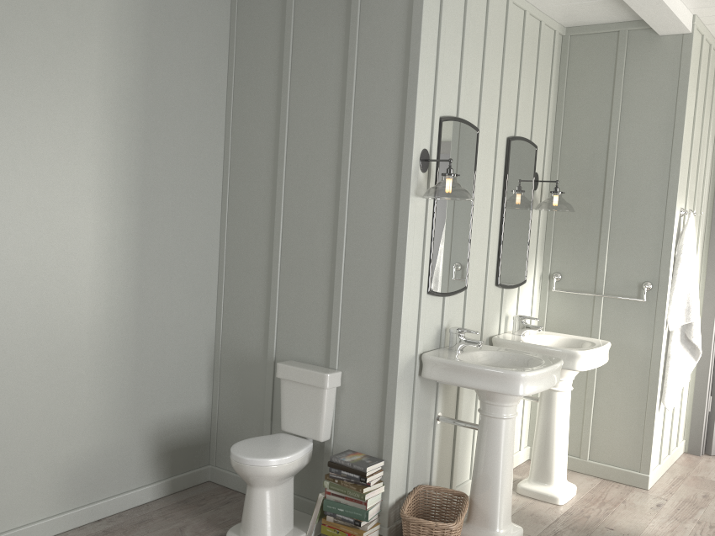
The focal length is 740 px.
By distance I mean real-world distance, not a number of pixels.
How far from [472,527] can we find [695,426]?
2.50 metres

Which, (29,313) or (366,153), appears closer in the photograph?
(29,313)

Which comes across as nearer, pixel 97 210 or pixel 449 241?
pixel 97 210

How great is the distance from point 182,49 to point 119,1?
41 cm

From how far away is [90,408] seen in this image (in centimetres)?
344

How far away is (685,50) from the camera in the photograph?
436 cm

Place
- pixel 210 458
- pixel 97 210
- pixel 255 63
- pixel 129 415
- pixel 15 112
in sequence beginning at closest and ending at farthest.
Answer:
pixel 15 112 < pixel 97 210 < pixel 129 415 < pixel 255 63 < pixel 210 458

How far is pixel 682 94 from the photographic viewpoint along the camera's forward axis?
14.4ft

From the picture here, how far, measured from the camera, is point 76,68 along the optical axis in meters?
3.21

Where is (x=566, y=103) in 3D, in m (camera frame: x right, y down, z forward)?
(1.31, -1.03, 4.76)

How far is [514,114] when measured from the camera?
4.25 m

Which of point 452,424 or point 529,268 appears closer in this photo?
point 452,424

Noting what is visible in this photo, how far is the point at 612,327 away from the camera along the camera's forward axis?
15.2ft

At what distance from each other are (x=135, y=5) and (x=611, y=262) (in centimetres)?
309

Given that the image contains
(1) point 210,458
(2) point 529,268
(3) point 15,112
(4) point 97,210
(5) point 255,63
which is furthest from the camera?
(2) point 529,268

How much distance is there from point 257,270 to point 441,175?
1.08m

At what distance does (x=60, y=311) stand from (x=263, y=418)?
47.8 inches

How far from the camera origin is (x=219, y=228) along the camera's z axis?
4038mm

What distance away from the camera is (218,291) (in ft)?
13.3

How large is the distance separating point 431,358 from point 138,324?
1.44m

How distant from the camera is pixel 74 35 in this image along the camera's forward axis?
3193 millimetres

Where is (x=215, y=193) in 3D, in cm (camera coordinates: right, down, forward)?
(-77, -40, 399)

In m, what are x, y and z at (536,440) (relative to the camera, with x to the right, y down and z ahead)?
(1.02, 0.99, 4.29)
